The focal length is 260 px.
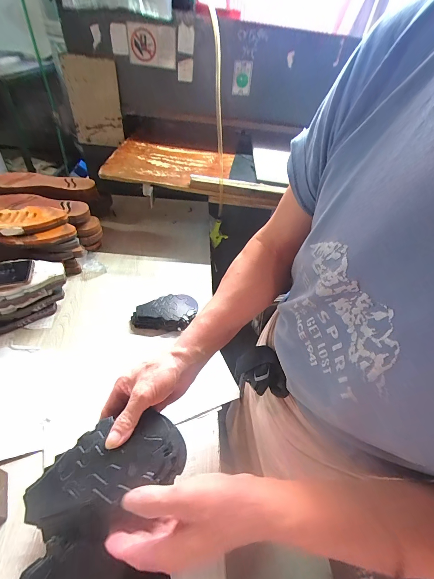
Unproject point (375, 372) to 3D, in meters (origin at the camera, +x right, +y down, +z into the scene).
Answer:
(0.122, 0.064, 0.203)

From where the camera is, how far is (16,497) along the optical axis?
1.322ft

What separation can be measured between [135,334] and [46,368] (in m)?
0.189

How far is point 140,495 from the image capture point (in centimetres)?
23.8

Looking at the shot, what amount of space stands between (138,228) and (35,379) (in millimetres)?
576

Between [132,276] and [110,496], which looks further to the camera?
[132,276]

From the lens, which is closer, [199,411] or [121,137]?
[199,411]

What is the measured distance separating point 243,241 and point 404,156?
83.7cm

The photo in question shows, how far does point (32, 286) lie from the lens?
1.855ft

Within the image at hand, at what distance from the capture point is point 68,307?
2.207 feet

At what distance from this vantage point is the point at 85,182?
851 millimetres

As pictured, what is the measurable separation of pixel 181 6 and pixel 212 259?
2.366ft

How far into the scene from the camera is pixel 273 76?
0.928m

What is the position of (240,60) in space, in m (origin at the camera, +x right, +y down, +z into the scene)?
(0.076, -0.734, 0.848)

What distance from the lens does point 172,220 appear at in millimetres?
1011

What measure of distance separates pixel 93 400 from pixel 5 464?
15.1cm

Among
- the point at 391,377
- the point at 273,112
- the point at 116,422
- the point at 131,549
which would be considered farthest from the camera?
the point at 273,112

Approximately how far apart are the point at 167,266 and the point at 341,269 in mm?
657

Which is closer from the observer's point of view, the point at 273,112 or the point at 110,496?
the point at 110,496

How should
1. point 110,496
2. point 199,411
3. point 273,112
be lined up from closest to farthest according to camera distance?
point 110,496 < point 199,411 < point 273,112

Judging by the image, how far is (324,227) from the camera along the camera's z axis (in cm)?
24.2

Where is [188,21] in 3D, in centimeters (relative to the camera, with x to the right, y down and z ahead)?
(-8.3, -77.1, 76.1)

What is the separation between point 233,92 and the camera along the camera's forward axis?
921mm
